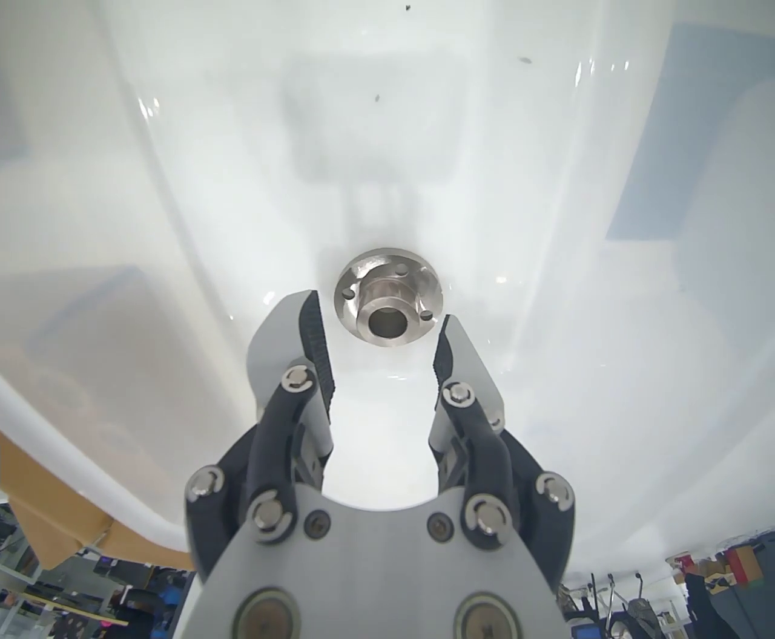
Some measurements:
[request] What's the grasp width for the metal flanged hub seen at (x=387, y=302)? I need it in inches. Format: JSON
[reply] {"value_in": 2.1}
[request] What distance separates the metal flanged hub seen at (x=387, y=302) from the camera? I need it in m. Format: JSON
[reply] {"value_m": 0.129}
